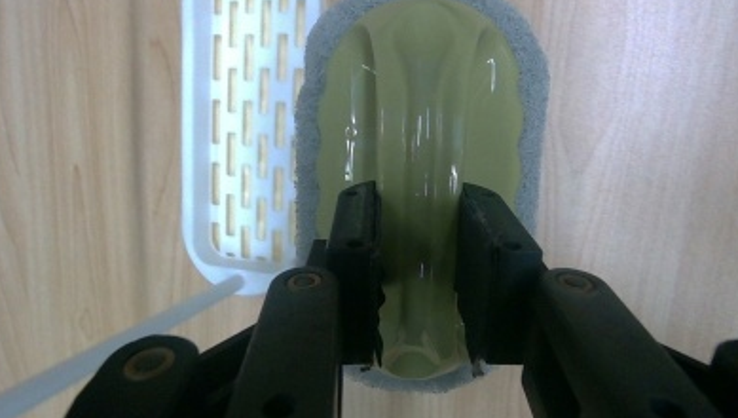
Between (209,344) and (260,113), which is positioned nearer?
(260,113)

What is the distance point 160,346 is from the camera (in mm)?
62

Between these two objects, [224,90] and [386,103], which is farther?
[224,90]

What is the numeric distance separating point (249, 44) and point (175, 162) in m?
0.08

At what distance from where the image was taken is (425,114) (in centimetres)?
9.6

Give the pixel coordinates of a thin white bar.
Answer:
(97,358)

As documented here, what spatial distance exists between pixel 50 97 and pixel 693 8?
0.34 m

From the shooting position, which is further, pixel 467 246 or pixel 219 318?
pixel 219 318

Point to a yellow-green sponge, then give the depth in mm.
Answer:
[422,101], 96 mm

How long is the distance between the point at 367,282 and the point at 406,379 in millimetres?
56

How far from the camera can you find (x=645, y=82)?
0.17 metres

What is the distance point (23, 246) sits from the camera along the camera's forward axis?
10.82 inches

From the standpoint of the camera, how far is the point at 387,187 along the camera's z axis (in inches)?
3.90

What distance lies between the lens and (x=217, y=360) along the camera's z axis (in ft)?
0.21

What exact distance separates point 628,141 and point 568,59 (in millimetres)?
45

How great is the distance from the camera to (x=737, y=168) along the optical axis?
16.8 cm

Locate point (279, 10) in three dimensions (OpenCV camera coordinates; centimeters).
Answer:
(-4.4, -9.8, 20.3)

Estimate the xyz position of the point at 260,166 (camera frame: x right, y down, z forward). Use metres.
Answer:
(-0.054, -0.022, 0.209)

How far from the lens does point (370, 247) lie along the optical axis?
78 millimetres
